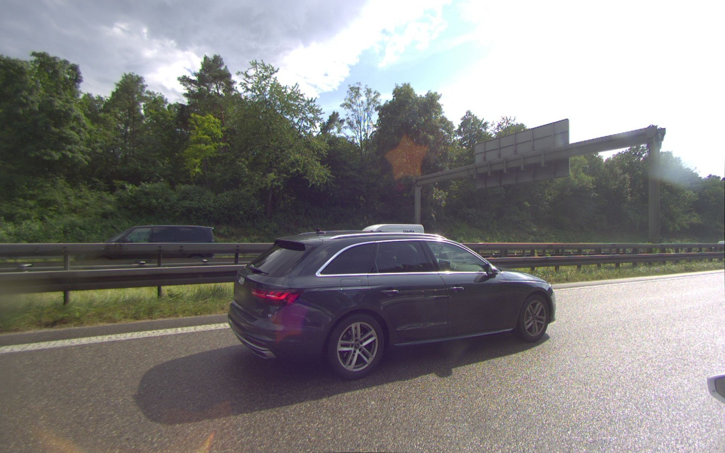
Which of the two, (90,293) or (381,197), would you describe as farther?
(381,197)

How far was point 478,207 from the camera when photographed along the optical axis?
50.9 meters

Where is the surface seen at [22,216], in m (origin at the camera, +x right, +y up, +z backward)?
(-23.18, 0.85, -25.10)

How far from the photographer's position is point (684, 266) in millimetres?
16021

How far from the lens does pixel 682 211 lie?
8000cm

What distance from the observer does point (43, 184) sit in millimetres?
27637

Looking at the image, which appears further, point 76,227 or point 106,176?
point 106,176

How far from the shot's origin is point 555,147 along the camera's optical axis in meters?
22.7

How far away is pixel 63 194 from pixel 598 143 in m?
36.6

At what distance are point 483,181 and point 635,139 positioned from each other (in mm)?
11169

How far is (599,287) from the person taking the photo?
31.8ft

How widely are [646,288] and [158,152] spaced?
45.0 meters

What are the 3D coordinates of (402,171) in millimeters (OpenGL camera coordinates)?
(4309, 6425, -42958)

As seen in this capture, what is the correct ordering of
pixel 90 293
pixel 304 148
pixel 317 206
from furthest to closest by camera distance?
pixel 317 206, pixel 304 148, pixel 90 293

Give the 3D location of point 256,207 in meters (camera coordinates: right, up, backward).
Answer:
(-9.87, 1.93, -33.82)

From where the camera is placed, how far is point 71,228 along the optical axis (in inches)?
990

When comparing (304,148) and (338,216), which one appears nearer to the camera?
(304,148)

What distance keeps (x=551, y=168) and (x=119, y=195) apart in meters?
32.1

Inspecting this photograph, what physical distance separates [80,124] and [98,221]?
8882mm

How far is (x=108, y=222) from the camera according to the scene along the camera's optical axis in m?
27.0

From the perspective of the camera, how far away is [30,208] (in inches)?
991

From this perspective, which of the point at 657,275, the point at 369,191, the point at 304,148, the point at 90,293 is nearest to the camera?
the point at 90,293

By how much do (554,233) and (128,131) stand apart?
58.1 meters
